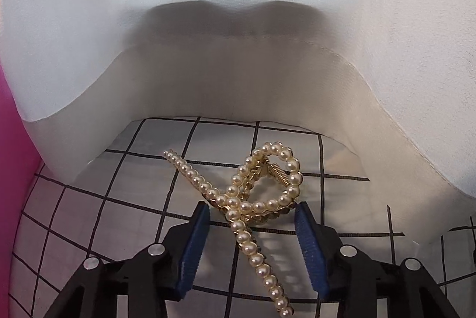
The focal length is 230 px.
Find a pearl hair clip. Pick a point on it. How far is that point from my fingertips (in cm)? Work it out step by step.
Where the fingertips would meet: pixel (252, 208), depth ~ 13.1 cm
Pearl hair clip: pixel (232, 202), depth ~ 10.4 cm
Forward = object depth - fingertip depth = 10.4 - 13.1 = -2.7 cm
Right of the fingertips ~ -0.9 cm
Down from the fingertips ~ -1.0 cm
Straight-line distance = sqrt(forward**2 + right**2 + down**2) = sqrt((-2.7)**2 + (-0.9)**2 + (-1.0)**2) = 3.0 cm
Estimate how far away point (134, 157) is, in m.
0.15
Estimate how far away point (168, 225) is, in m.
0.12
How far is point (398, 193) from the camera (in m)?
0.10
